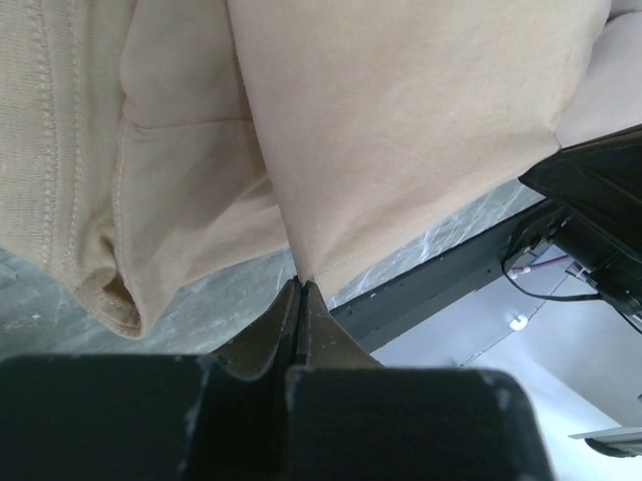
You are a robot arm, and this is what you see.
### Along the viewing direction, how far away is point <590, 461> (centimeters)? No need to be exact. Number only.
95

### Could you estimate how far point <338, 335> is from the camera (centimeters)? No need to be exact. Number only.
9

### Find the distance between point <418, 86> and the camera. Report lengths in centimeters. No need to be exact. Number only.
16

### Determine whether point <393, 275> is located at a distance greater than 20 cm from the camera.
yes

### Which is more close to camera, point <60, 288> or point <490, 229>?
point <60, 288>

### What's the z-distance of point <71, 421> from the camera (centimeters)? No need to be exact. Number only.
3

